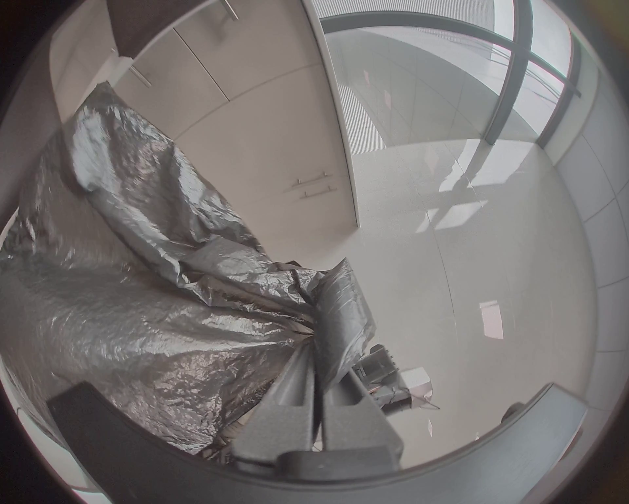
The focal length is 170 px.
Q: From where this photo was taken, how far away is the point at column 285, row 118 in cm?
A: 35.2 cm from the camera.
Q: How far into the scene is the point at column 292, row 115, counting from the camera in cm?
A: I'd say 34.6 cm.
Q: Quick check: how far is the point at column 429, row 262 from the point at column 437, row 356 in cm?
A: Estimated: 47.0 cm.
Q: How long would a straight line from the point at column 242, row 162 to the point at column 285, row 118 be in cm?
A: Straight line: 19.7 cm.
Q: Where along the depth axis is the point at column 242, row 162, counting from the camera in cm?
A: Estimated at 46.6 cm.
